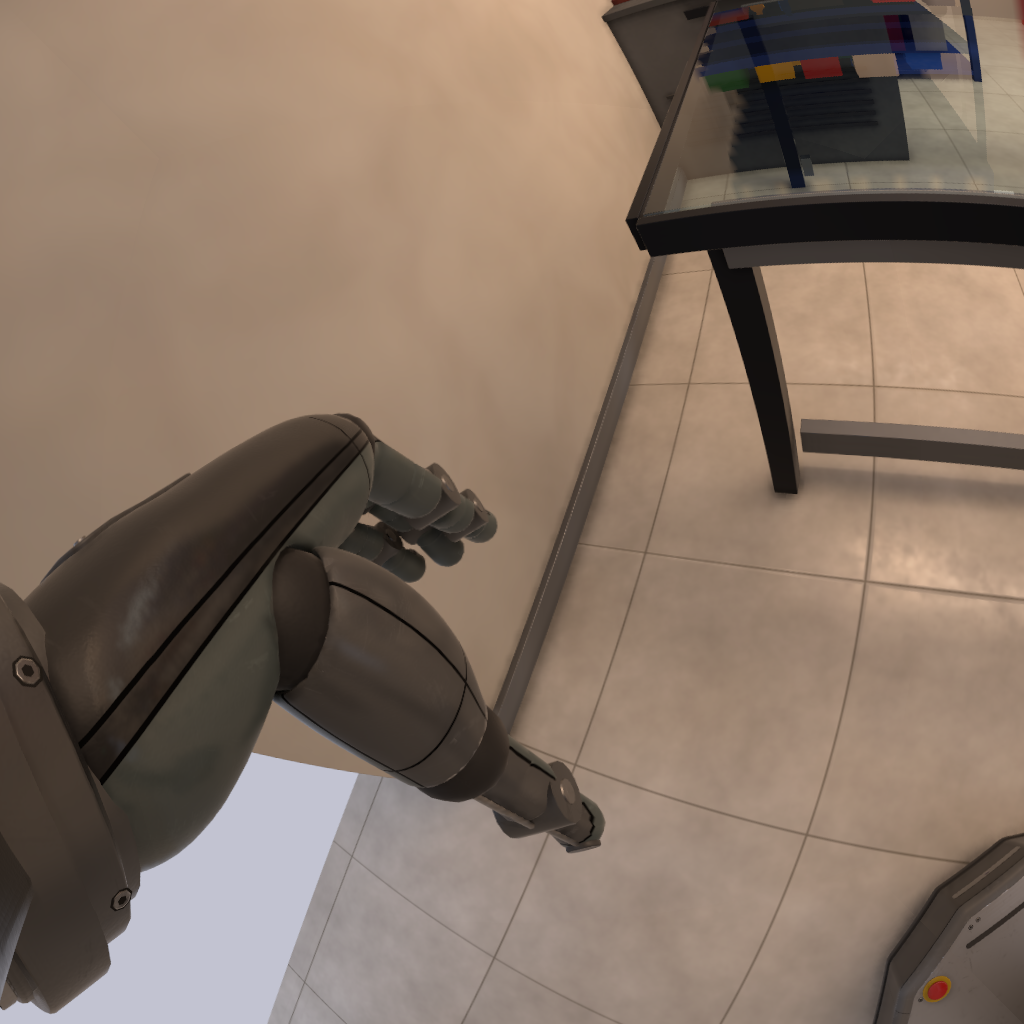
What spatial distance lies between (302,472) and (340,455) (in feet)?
0.055

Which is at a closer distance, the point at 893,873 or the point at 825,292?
the point at 893,873

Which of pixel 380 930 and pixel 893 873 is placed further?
pixel 380 930

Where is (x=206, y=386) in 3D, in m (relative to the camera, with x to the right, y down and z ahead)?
(-0.424, -0.174, 0.626)

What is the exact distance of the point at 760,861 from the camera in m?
0.800

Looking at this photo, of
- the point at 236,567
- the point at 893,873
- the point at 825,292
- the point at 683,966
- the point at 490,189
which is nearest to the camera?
the point at 236,567

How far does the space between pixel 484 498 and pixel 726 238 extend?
0.726 meters

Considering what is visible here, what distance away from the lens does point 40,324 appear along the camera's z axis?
42.3 cm

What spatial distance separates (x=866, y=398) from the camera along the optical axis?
1.132 metres

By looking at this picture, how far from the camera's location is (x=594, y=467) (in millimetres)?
1448

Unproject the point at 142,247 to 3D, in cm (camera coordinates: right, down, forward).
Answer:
(-49.2, -35.2, 51.2)

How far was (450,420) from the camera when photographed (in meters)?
1.016

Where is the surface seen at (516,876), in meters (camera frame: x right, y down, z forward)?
(0.011, 0.866, 1.035)

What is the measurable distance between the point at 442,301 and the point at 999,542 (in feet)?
4.311

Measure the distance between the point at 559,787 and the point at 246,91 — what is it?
37.79 inches

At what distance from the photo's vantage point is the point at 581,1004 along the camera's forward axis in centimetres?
78.8

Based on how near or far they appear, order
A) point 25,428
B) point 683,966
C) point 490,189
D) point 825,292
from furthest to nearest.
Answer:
1. point 825,292
2. point 490,189
3. point 683,966
4. point 25,428

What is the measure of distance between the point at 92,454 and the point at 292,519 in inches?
25.41

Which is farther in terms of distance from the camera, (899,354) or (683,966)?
(899,354)

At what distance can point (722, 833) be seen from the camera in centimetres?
87.2

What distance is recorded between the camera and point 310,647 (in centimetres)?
8.1

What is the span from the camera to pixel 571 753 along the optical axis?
1135 millimetres

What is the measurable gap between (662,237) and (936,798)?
1.105 m
